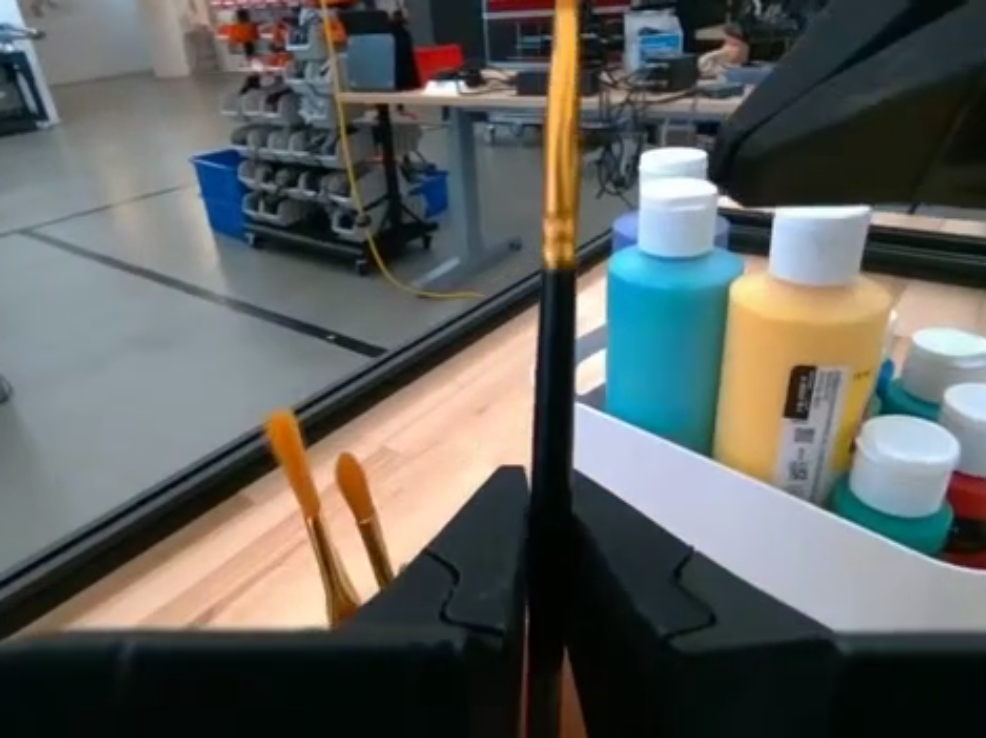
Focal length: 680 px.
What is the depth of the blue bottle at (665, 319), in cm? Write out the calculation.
Actual size ≈ 9.4 cm
Edge pixels: (646, 430), (691, 180)
Size in the image = √((691 - 646)² + (430 - 180)²) = 254 px
Distance = focal length · actual size / size in the image = 680 · 9.4 / 254 = 25.2 cm
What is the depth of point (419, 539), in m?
0.336
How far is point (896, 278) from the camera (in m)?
0.564
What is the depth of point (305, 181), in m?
3.078
